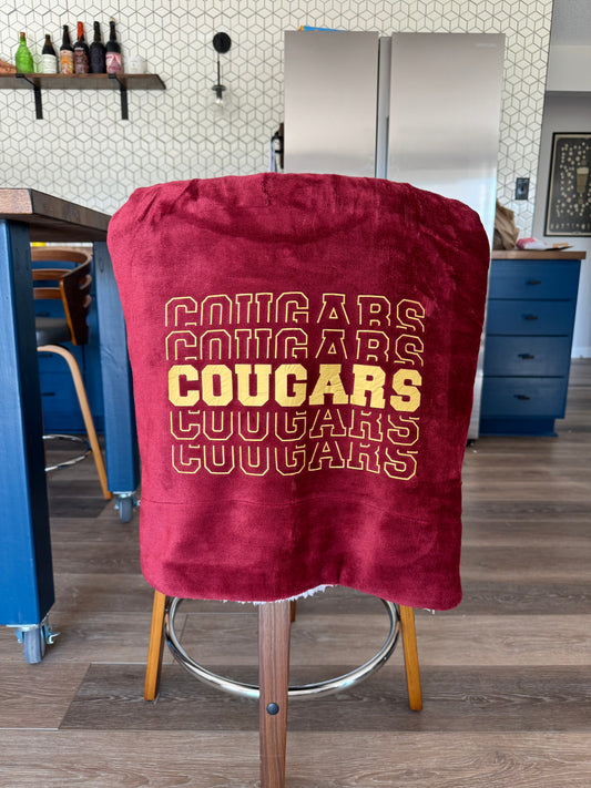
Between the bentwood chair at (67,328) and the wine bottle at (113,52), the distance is 6.0 ft.
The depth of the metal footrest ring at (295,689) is 5.1 ft.
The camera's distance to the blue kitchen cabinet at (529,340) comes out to 11.1 ft.
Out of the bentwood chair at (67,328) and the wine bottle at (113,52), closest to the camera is the bentwood chair.
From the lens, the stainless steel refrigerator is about 10.4 ft away.
